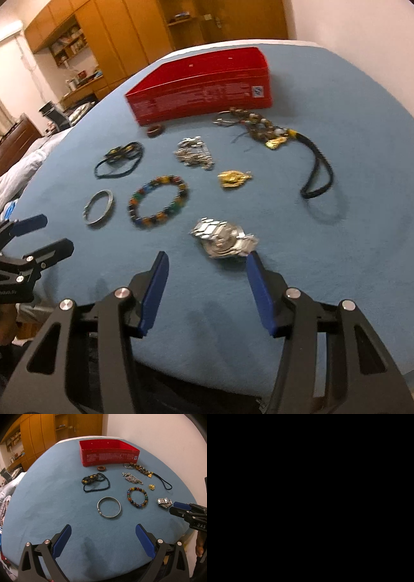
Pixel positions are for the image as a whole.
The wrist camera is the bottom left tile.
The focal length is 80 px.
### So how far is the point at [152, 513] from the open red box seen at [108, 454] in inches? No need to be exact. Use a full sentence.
The 3D distance between the point at [152, 513] and the open red box seen at [108, 454] comes to 9 in.

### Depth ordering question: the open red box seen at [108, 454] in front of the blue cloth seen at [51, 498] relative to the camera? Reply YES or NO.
NO

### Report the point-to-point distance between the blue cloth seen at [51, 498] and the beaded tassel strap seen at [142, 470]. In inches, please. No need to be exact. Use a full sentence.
The blue cloth seen at [51, 498] and the beaded tassel strap seen at [142, 470] sit about 13 in from each other.

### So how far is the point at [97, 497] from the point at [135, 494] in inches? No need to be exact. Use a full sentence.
The vector from the point at [97, 497] to the point at [135, 494] has a length of 4 in.

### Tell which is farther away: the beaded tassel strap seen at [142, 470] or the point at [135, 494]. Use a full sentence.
Out of the beaded tassel strap seen at [142, 470] and the point at [135, 494], the one further from the camera is the beaded tassel strap seen at [142, 470].

